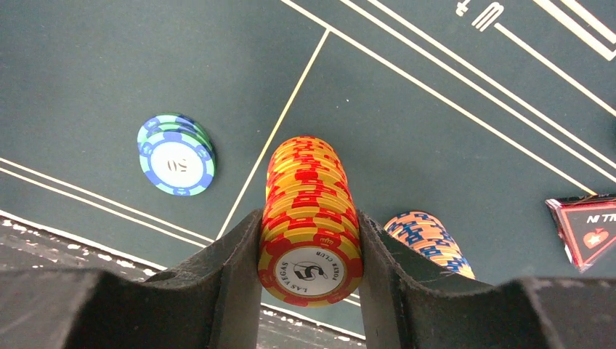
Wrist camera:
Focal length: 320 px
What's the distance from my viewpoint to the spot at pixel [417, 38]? The camera is separated from the spot at pixel [417, 38] by 15 centimeters.
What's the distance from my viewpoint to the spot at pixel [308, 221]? The camera is separated from the spot at pixel [308, 221] by 11 centimeters.
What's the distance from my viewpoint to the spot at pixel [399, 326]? The camera is separated from the spot at pixel [399, 326] by 7 centimeters.
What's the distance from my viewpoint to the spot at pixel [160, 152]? The camera is separated from the spot at pixel [160, 152] by 17 centimeters.
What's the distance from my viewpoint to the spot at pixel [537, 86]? The camera is separated from the spot at pixel [537, 86] by 16 centimeters.
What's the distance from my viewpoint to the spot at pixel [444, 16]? The camera is separated from the spot at pixel [444, 16] by 14 centimeters.
